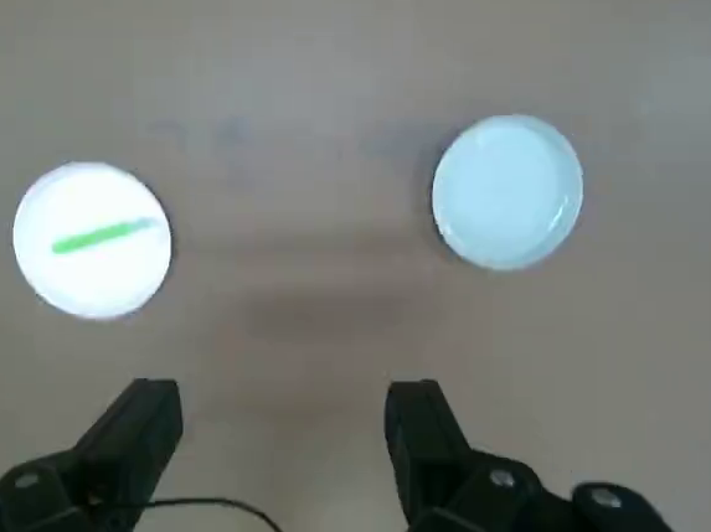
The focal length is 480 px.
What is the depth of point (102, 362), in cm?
60.0
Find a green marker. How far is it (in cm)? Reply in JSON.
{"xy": [72, 243], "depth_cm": 57.1}
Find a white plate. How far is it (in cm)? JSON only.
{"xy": [508, 187], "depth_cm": 58.6}
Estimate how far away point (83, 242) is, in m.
0.57
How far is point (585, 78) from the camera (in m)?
0.57
